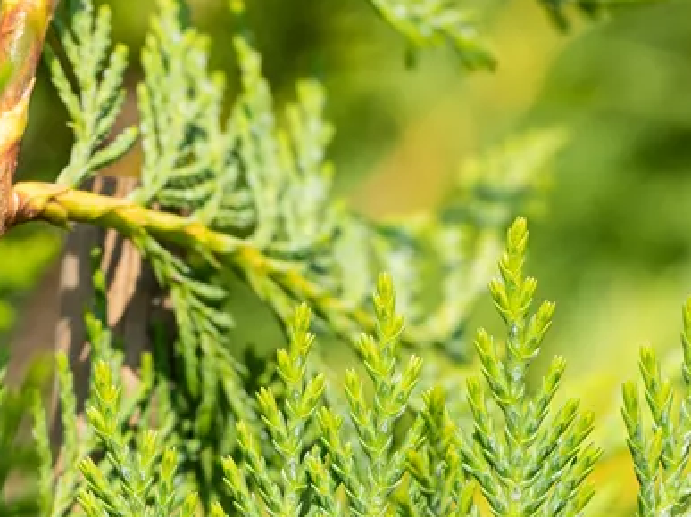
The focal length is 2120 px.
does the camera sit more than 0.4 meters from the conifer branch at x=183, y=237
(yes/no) No
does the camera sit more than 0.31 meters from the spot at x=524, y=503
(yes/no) No
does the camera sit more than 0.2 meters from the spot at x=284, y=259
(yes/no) Yes
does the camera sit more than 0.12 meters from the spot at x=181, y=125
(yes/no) Yes
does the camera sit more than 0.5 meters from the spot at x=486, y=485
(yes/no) No
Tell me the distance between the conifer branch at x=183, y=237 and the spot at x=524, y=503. 6.2 centimeters
